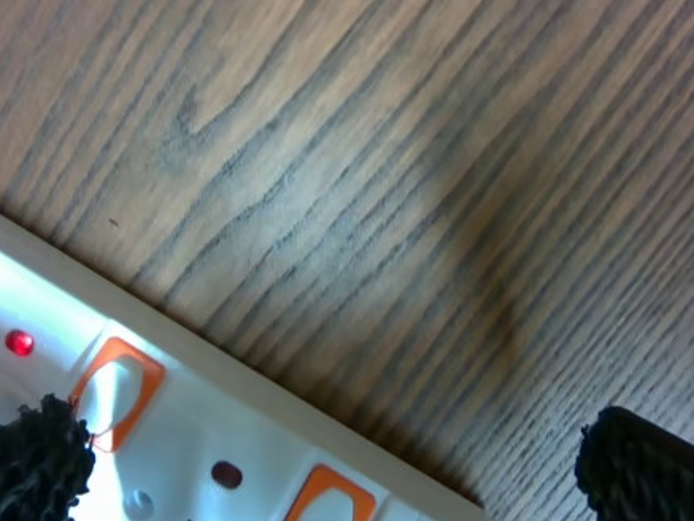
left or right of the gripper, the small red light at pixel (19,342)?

Left

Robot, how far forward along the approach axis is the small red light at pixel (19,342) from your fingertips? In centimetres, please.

Roughly 2.1 centimetres

